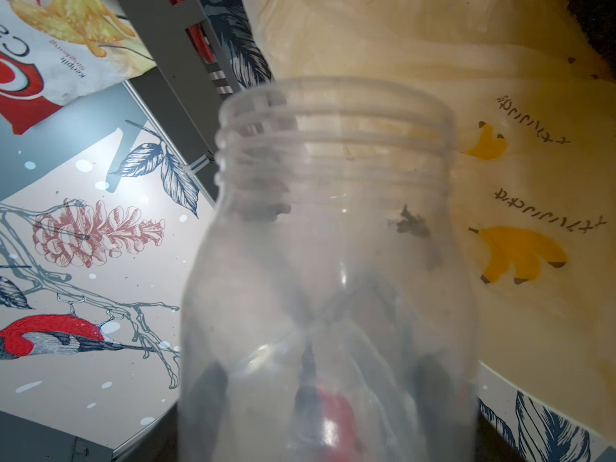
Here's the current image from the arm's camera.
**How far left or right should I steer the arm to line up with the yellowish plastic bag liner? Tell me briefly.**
Estimate: 18.7 cm right.

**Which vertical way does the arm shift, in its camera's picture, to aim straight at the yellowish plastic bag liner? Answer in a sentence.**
I'd say up.

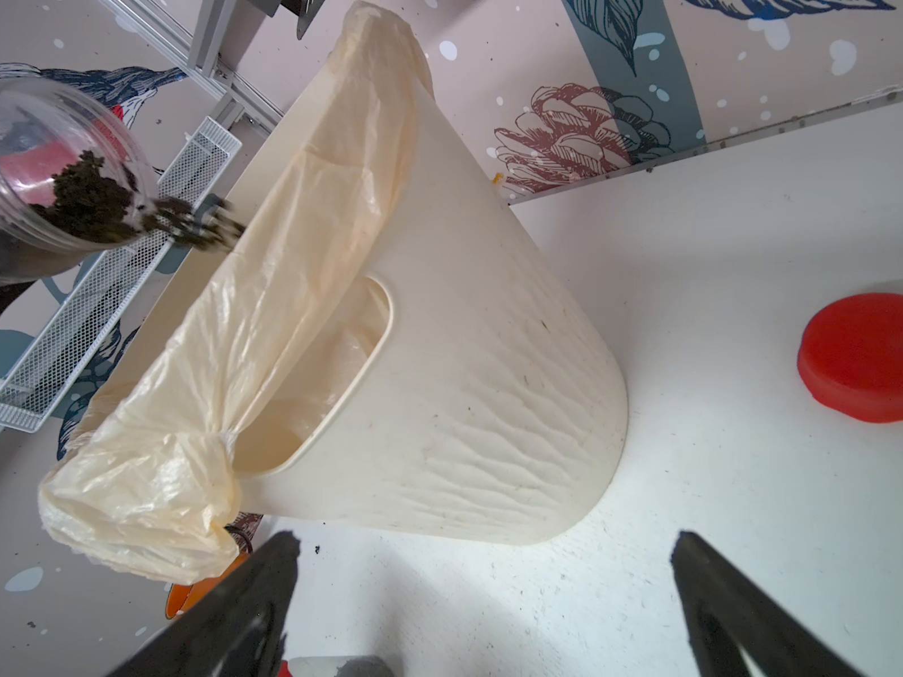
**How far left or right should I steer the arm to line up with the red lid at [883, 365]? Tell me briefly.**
Estimate: 22.6 cm right.

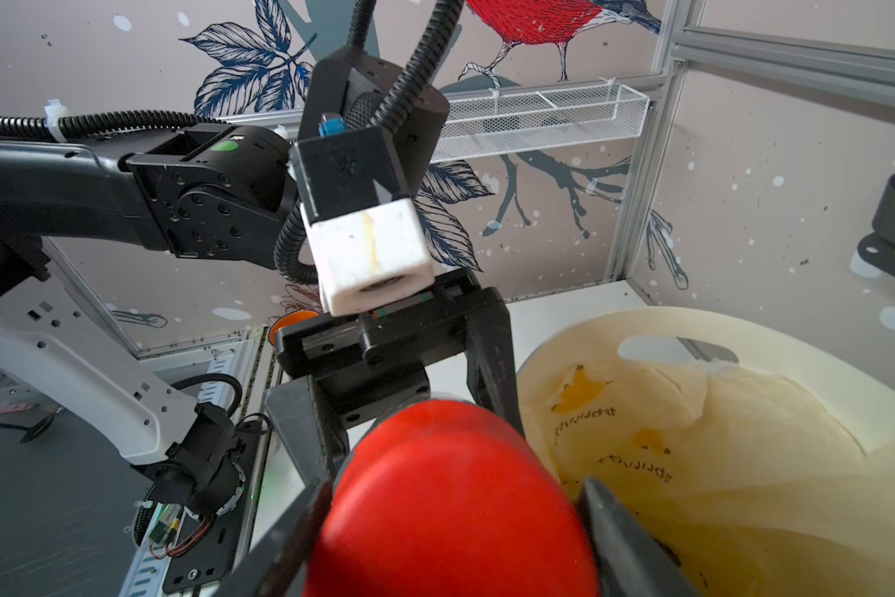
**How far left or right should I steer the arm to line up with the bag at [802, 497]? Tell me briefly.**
Estimate: 24.7 cm right.

